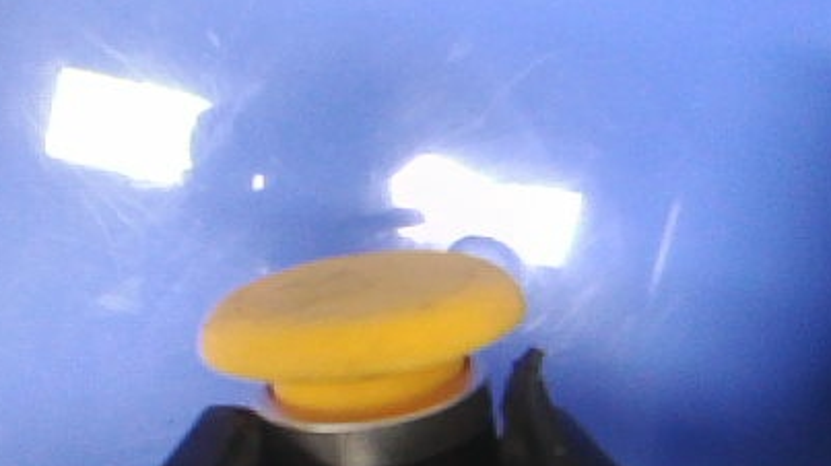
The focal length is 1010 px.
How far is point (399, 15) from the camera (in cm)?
17.6
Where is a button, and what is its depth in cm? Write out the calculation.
Pixel: (363, 337)
Opposite edges: (204, 358), (523, 318)
Size in pixels = √((523 − 204)² + (358 − 318)²) = 321 px
Physical size ≈ 3.7 cm
Depth = focal length × physical size ÷ size in pixels = 1010 × 3.7 ÷ 321 = 11.6 cm
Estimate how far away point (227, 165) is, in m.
0.179
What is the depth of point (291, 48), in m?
0.176
